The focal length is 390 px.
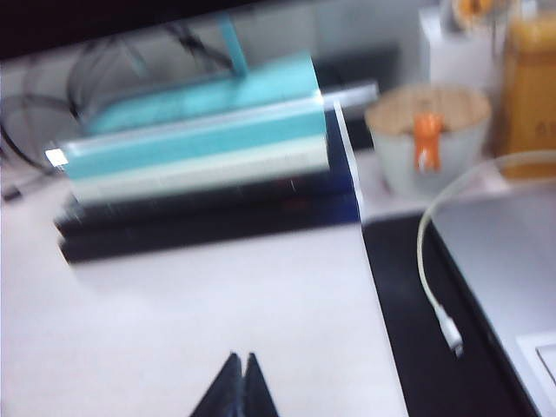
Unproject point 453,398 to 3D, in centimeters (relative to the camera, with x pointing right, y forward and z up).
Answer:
(9.4, 21.9, -10.6)

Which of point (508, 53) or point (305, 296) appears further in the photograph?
point (508, 53)

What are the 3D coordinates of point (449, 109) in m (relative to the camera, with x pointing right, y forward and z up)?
(0.142, 0.339, 0.084)

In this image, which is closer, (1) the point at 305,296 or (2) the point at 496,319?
(2) the point at 496,319

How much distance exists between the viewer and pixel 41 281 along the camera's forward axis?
1.255 ft

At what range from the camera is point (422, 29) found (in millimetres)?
401

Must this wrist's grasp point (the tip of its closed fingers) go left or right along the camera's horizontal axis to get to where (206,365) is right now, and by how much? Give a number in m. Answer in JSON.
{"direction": "left", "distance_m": 0.043}

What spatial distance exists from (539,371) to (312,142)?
0.770 ft

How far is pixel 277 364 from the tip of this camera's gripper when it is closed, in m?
0.178

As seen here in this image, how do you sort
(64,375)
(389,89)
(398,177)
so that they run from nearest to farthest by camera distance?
1. (64,375)
2. (398,177)
3. (389,89)

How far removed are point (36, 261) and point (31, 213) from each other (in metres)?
0.123

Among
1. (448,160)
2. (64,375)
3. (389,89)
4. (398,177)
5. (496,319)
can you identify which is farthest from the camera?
(389,89)

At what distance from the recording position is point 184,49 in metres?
0.492

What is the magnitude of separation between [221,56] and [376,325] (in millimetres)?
366

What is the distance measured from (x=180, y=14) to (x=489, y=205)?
12.28 inches

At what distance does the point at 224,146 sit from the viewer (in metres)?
0.363

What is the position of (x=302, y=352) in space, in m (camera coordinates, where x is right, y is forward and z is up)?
(0.013, 0.264, -0.097)

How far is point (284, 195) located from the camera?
0.356 m

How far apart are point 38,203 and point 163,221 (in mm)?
256

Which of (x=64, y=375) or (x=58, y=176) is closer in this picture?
(x=64, y=375)

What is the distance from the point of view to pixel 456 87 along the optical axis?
37.0 centimetres

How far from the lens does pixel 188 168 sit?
36.9cm

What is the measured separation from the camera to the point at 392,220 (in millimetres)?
352

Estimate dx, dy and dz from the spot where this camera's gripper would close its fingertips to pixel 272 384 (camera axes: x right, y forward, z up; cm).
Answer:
(0.2, 15.4, -7.4)

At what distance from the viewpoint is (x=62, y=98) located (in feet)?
1.849

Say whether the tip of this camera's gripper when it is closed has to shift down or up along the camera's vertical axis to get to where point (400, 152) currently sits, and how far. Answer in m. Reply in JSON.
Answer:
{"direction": "up", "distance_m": 0.084}

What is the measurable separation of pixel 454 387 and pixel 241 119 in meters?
0.264
